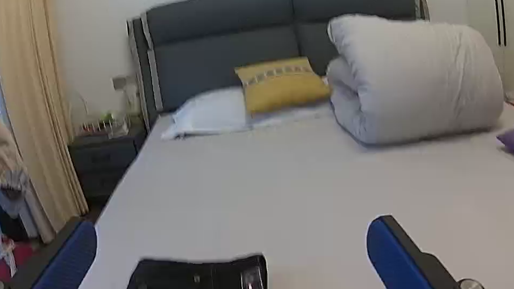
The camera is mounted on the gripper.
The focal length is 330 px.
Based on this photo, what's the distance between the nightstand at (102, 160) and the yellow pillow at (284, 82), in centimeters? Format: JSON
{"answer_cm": 120.9}

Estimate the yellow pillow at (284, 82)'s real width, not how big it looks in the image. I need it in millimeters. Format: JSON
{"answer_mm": 390}

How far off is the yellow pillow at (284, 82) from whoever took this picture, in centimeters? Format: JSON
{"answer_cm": 157.8}

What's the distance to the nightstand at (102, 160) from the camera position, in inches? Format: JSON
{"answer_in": 76.6}

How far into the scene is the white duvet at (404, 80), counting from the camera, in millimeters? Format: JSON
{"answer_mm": 960}

